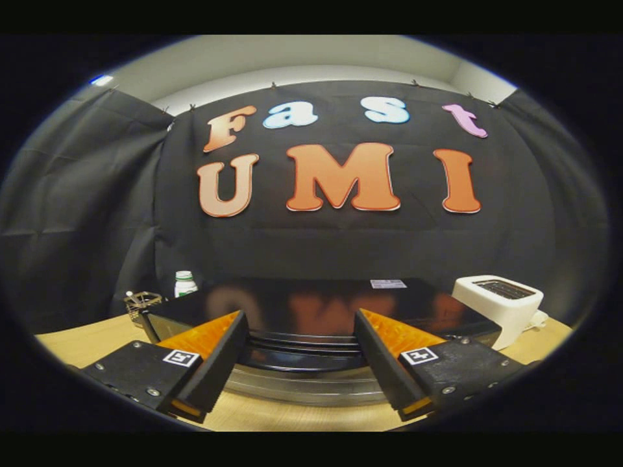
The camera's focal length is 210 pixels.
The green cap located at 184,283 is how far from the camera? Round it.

approximately 0.37 metres

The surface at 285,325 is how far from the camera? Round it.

approximately 0.16 metres

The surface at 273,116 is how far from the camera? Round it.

approximately 0.74 metres

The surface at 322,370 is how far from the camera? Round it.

approximately 0.11 metres

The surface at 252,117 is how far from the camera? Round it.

approximately 0.76 metres

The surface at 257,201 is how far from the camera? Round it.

approximately 0.74 metres

